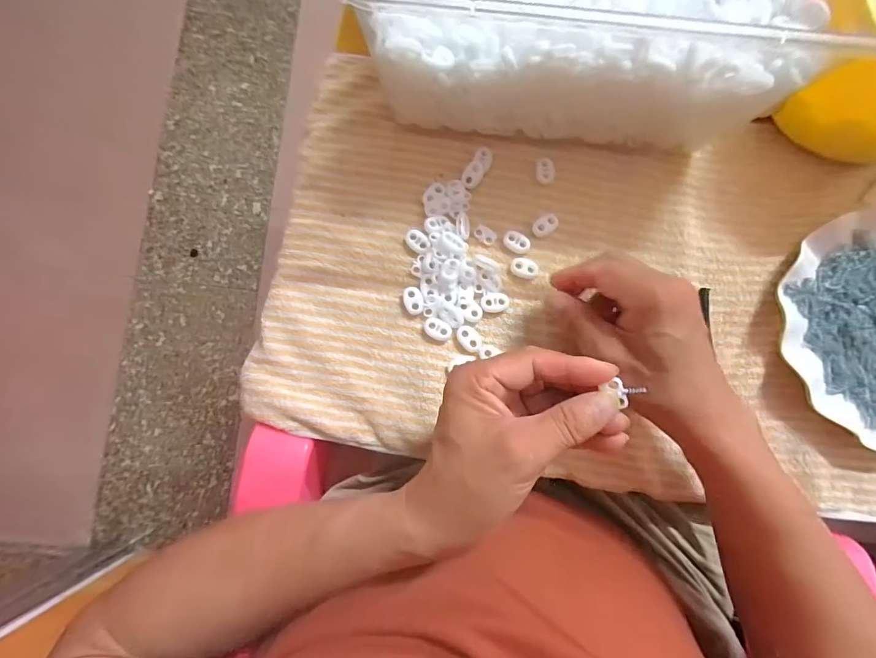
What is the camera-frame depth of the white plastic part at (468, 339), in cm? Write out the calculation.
Opposite edges: (468, 325), (468, 352)
Real span across the view ≈ 2.1 cm
Span in the image = 352 − 325 = 27 px
Focal length ≈ 410 px
Depth = focal length × real span / span in the image = 410 × 2.1 / 27 = 31.9 cm
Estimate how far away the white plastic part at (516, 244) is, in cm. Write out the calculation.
Opposite edges: (502, 243), (530, 243)
Real span across the view ≈ 2.3 cm
Span in the image = 530 − 502 = 28 px
Depth = focal length × real span / span in the image = 410 × 2.3 / 28 = 33.7 cm
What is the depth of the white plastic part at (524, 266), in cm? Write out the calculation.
Opposite edges: (509, 268), (539, 268)
Real span across the view ≈ 2.4 cm
Span in the image = 539 − 509 = 30 px
Depth = focal length × real span / span in the image = 410 × 2.4 / 30 = 32.8 cm
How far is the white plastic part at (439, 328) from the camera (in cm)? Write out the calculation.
Opposite edges: (424, 322), (451, 337)
Real span across the view ≈ 2.4 cm
Span in the image = √((451 − 424)² + (337 − 322)²) = 31 px
Depth = focal length × real span / span in the image = 410 × 2.4 / 31 = 31.7 cm
